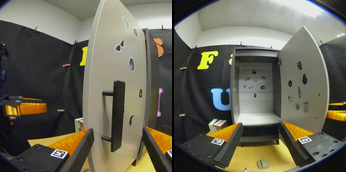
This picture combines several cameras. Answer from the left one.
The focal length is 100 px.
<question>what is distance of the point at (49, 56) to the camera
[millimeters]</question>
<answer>It's 1270 mm away.</answer>
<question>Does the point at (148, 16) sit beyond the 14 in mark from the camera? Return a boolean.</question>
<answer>True</answer>
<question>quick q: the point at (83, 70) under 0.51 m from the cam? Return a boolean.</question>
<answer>False</answer>
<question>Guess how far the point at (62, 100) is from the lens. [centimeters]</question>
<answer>The camera is 136.4 cm from the point at (62, 100).</answer>
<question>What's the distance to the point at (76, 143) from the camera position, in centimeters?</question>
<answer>It's about 11.0 cm away.</answer>
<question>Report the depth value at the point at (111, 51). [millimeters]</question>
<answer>Depth: 193 mm.</answer>
